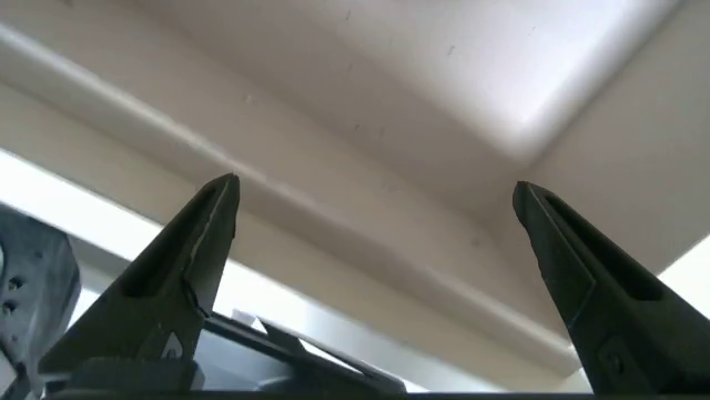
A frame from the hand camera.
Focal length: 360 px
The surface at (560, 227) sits 11.2 centimeters from the camera.
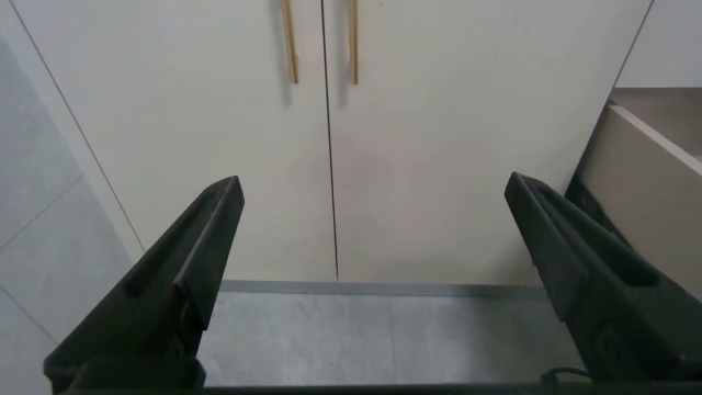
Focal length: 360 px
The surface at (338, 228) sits 68.3 centimeters from the camera.
